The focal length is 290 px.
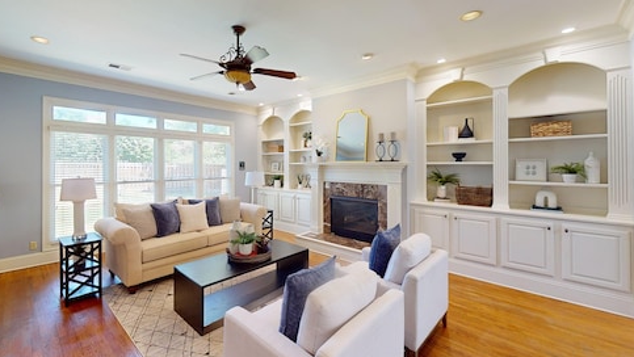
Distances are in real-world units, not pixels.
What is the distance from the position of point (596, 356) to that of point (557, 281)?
1.13 metres

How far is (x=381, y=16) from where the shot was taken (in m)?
2.76

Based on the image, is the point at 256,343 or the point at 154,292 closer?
the point at 256,343

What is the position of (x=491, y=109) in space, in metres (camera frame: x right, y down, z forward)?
(2.29, -0.95, 4.29)

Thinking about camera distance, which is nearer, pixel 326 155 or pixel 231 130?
pixel 326 155

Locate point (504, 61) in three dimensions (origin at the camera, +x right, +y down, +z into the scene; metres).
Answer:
(2.23, -1.45, 3.86)

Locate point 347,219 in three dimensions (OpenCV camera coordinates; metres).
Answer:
(0.45, 0.69, 5.17)

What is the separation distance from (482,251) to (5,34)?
235 inches

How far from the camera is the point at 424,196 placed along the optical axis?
458cm

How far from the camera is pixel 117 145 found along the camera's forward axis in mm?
4402

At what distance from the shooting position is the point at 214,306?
2.80m

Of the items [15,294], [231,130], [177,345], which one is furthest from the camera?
[231,130]

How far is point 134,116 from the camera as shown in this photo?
4628mm

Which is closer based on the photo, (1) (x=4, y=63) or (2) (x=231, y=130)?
(1) (x=4, y=63)

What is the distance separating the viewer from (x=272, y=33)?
294 cm

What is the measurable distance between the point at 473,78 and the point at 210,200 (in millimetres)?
4027

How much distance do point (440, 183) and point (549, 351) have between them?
2.32m

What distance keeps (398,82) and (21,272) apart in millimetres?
5746

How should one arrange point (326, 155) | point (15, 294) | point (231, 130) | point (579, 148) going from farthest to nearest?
1. point (231, 130)
2. point (326, 155)
3. point (579, 148)
4. point (15, 294)

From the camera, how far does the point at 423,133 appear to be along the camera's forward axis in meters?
4.47

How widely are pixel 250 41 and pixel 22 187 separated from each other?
12.0 ft

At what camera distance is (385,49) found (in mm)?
3577

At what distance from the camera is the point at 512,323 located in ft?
9.97
